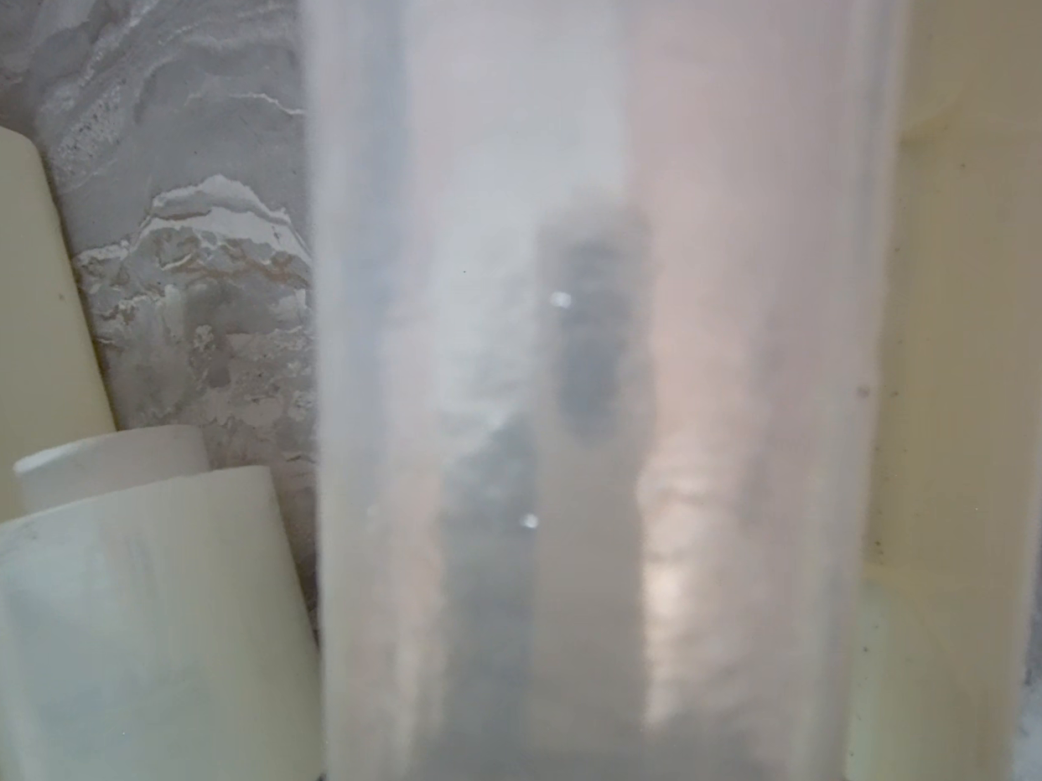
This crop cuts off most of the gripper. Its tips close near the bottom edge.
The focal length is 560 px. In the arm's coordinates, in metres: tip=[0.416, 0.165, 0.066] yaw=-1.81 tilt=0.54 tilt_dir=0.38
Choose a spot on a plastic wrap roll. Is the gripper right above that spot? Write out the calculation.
Plastic wrap roll: pixel (142, 649)
Where the gripper would land: (653, 626)
Error right in the picture: about -0.101 m
Error up in the picture: about 0.003 m
Picture right, in the arm's axes = (cos(yaw), sin(yaw)) = (cos(-1.81), sin(-1.81)) = (-0.237, -0.972)
Picture up, in the arm's axes = (-sin(yaw), cos(yaw)) = (0.972, -0.237)
Move = error right * picture right + error up * picture up = -0.101 * (-0.237, -0.972) + 0.003 * (0.972, -0.237) = (0.027, 0.097) m
New position = tip + move = (0.416, 0.165) + (0.027, 0.097) = (0.443, 0.262) m
Length of the move = sqrt(0.027^2 + 0.097^2) = 0.101 m
Lined up (within 0.02 m)? 0.101 >= 0.02, so no
